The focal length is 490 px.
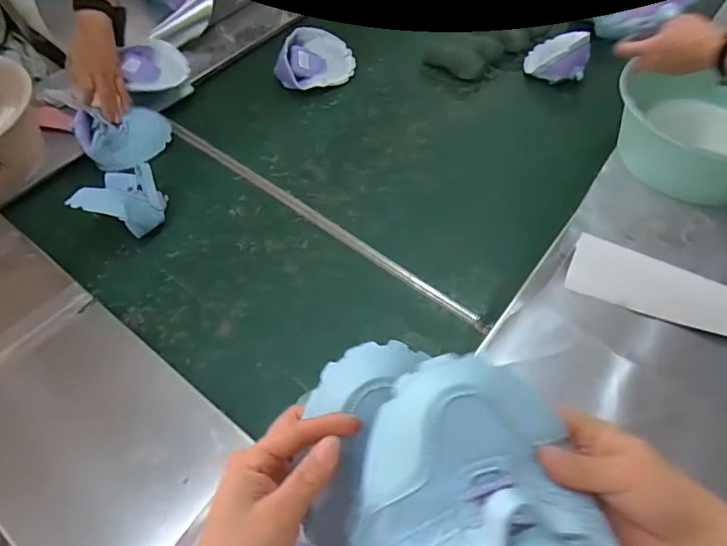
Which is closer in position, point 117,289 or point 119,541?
point 119,541

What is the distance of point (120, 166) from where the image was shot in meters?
0.89

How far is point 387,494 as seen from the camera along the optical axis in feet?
0.91

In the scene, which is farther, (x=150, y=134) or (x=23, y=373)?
(x=150, y=134)

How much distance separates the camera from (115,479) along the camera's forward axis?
23.17 inches

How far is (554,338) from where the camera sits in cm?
66.5

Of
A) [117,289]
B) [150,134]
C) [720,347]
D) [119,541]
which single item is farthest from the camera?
[150,134]

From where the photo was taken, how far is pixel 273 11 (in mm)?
1161

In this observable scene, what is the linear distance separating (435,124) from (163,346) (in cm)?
63.0

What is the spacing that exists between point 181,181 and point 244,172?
0.365 ft

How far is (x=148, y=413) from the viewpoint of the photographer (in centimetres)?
61.8

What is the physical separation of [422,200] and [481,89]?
1.074 ft

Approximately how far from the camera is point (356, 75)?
3.454 feet

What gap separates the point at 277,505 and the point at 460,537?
0.10 metres

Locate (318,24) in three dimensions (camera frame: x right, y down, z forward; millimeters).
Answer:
(-97, -537, 1069)

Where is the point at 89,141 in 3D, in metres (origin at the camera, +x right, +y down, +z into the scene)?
(-0.482, -0.230, 0.869)

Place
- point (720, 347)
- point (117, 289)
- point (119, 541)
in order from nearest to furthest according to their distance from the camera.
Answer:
point (119, 541) < point (720, 347) < point (117, 289)

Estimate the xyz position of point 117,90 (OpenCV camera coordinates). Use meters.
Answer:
(-0.442, -0.327, 0.888)

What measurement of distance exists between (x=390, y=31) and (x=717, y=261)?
32.31 inches

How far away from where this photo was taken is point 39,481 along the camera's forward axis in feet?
1.91

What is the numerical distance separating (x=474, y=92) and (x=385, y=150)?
258mm

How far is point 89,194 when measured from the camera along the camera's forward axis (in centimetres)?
73.9
